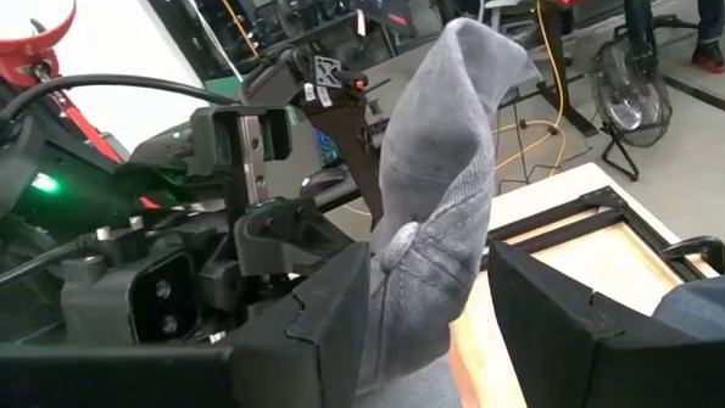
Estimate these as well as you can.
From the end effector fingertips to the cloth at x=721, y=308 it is 0.36 meters.
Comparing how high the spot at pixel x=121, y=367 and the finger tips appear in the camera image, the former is lower.
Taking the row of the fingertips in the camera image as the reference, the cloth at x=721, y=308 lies below it.
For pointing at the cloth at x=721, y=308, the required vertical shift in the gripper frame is down.
